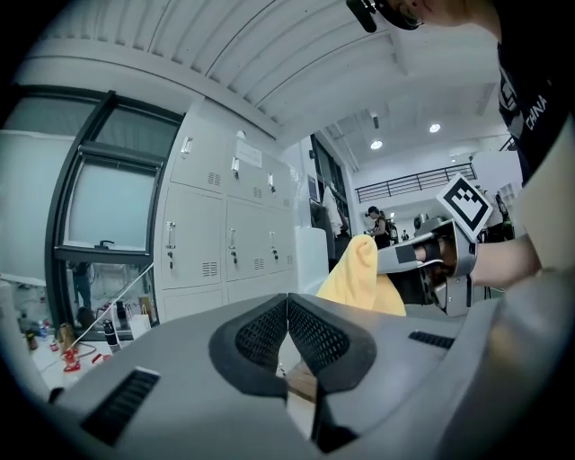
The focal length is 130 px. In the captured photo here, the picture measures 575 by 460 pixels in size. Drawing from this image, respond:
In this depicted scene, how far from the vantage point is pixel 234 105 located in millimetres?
1268

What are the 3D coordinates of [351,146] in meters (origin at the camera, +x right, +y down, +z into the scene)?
(2.660, -3.300, 4.771)

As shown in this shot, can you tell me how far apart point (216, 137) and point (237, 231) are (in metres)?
0.584

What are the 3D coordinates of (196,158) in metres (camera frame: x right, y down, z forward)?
(-0.468, -0.358, 0.585)

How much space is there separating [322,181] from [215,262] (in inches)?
143.90

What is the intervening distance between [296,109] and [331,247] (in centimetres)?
198.8

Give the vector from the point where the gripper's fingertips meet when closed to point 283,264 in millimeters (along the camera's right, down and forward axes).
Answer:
(-32, 222, 875)

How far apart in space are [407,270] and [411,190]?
22.724 feet

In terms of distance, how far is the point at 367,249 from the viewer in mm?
151

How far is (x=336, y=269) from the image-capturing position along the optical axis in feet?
0.610

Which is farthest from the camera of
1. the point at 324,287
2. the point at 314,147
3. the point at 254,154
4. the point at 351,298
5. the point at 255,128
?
the point at 314,147

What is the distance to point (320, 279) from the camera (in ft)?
4.287

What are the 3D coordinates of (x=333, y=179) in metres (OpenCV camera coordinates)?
(1.697, -1.741, 4.598)

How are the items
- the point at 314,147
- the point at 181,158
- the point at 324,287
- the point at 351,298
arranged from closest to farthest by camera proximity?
the point at 351,298 → the point at 324,287 → the point at 181,158 → the point at 314,147

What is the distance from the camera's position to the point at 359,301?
0.475 ft

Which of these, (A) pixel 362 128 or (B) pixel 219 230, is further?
(A) pixel 362 128

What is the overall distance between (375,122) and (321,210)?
4.476m

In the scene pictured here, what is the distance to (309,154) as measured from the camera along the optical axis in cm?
276.3

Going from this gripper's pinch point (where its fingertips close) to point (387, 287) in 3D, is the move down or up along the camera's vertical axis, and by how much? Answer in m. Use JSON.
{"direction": "down", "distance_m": 0.025}

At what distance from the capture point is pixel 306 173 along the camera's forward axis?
252.9 centimetres

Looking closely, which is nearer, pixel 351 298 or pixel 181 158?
pixel 351 298

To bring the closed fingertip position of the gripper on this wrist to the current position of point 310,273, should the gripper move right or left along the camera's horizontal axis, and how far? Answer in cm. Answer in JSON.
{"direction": "right", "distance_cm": 20.7}

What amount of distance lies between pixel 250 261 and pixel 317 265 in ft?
2.516

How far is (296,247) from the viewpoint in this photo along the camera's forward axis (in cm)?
113.9

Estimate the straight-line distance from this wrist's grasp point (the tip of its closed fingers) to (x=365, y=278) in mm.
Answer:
95

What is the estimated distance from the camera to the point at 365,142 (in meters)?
4.487

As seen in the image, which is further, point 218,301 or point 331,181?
point 331,181
